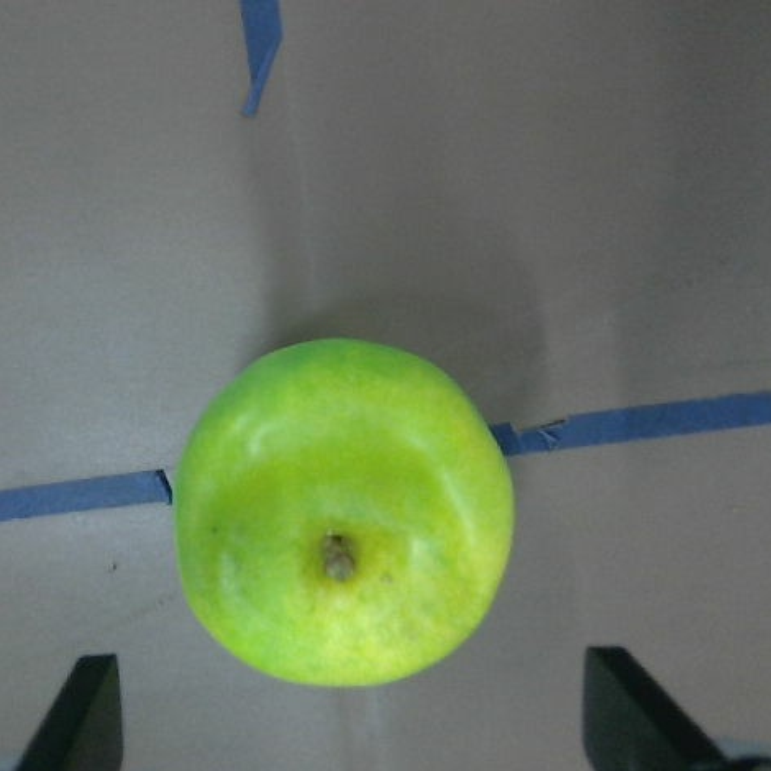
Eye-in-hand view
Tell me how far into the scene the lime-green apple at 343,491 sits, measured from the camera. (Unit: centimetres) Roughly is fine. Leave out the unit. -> 16
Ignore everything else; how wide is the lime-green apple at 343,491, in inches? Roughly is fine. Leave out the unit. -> 3
